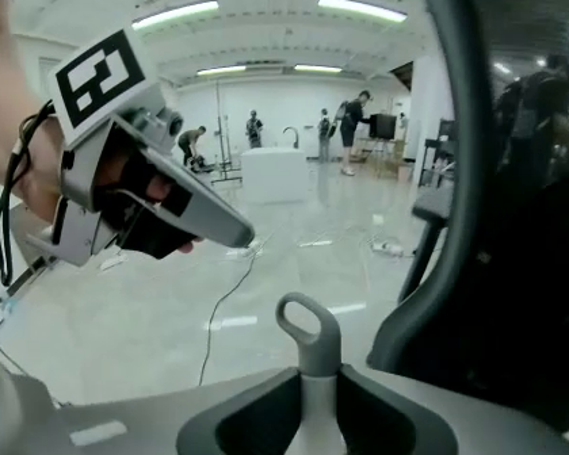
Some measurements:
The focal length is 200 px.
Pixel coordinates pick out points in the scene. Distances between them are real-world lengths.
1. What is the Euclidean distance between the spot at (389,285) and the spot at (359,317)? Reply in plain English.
Best guess: 32 centimetres.
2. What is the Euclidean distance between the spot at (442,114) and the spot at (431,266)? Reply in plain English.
Best guess: 380 centimetres.
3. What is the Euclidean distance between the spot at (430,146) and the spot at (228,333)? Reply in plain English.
Best guess: 370 centimetres.
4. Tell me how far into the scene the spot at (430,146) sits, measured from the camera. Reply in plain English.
Roughly 278 centimetres from the viewpoint.
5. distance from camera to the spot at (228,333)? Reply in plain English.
It's about 85 centimetres away.
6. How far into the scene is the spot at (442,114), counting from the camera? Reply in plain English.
That's 313 centimetres.
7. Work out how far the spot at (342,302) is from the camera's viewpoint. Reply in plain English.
95 centimetres or so.
